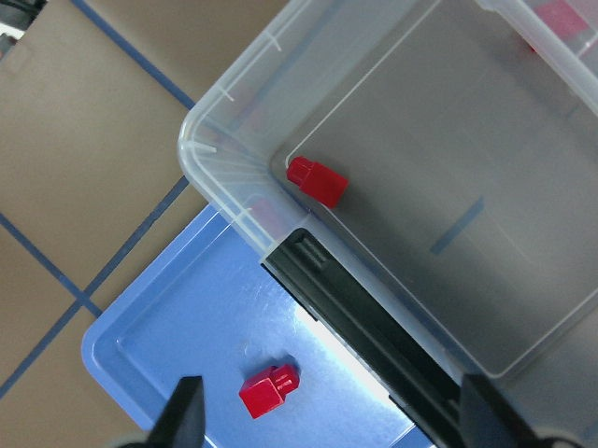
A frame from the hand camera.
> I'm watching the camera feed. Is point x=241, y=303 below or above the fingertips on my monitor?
above
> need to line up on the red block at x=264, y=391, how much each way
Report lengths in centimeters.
left 4.9 cm; down 13.6 cm
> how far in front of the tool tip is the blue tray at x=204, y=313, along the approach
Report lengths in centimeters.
29.6 cm
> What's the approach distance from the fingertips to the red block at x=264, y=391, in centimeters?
25.8 cm
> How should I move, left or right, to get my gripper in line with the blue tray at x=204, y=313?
left
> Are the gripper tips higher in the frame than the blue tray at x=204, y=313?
no
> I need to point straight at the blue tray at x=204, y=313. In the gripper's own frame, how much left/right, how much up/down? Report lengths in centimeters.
left 11.6 cm; down 6.7 cm
